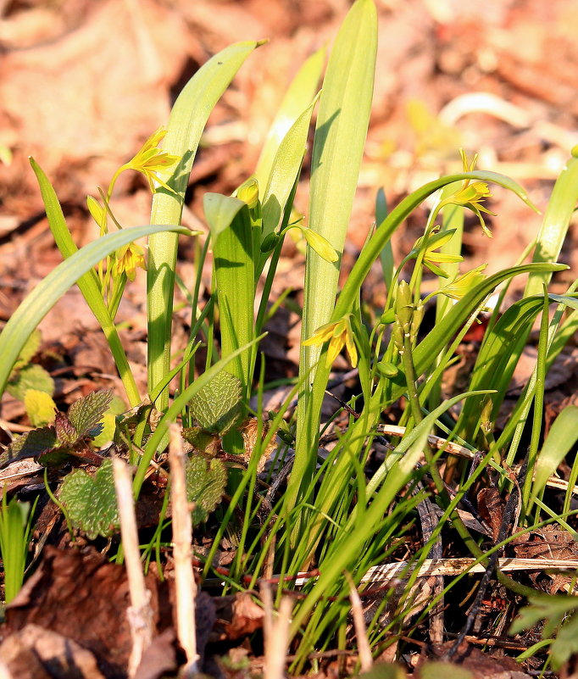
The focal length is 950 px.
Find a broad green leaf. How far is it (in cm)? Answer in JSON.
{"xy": [172, 201], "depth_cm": 26.6}
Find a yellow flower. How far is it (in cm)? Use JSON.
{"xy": [470, 194], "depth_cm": 23.9}
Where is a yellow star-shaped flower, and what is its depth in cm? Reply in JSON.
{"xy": [336, 340], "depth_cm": 22.7}
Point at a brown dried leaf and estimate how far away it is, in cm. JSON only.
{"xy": [491, 509], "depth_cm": 27.0}
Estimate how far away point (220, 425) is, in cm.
25.4
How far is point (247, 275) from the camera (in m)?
0.251
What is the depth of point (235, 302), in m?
0.254
